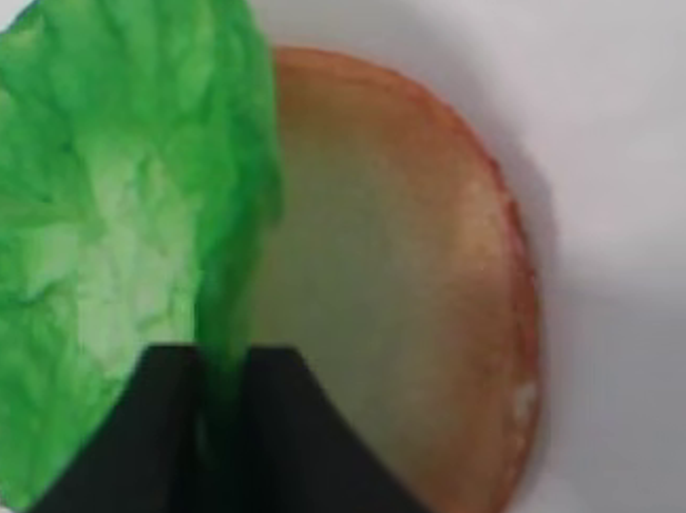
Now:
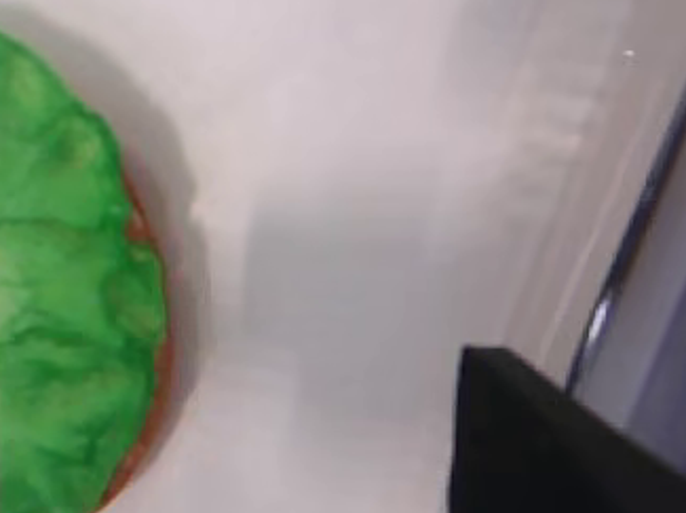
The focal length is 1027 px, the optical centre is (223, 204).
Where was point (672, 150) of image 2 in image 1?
out of view
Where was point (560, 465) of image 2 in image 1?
on the gripper
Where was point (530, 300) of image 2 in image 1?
out of view
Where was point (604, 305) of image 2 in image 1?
out of view
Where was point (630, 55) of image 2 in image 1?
out of view
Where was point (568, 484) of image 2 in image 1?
on the gripper
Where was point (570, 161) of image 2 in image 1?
out of view
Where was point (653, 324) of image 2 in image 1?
out of view
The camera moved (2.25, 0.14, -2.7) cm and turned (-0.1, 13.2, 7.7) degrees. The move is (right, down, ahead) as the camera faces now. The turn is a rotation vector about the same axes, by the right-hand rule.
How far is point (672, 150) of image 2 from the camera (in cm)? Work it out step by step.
Same point in image 1: out of view, so can't triangulate
Depth by eye ≈ 18.8 cm
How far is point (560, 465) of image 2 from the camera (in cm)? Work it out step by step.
Same point in image 1: it moves with the camera, so can't triangulate
Depth by eye ≈ 9.0 cm
